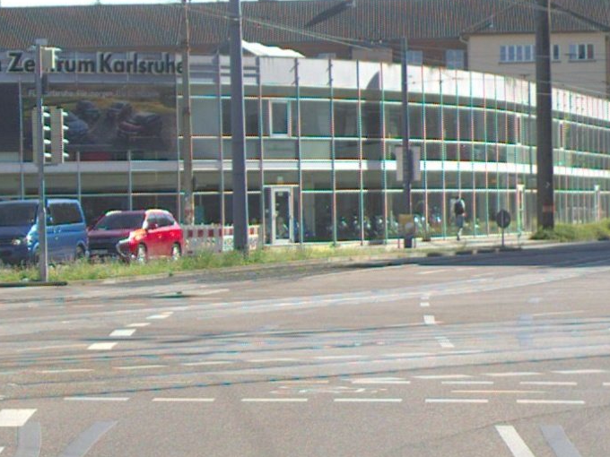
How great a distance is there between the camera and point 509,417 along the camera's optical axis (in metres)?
21.9

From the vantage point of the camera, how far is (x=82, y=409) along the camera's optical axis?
22.4 m

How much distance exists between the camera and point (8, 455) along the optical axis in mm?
18931

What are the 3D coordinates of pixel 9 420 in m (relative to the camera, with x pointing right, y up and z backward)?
(-2.07, -1.34, -21.49)

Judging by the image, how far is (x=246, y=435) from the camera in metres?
20.2

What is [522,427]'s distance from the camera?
2101 cm

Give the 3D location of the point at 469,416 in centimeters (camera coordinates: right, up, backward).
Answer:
(117, -133, -2192)

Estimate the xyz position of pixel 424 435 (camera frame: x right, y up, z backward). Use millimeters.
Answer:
(791, -1362, -20254)

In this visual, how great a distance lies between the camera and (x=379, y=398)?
23294 mm

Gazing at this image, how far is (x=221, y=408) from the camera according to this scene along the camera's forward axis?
2244 cm

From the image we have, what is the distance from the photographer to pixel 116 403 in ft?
75.6

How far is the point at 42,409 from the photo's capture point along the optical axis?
22.3 meters
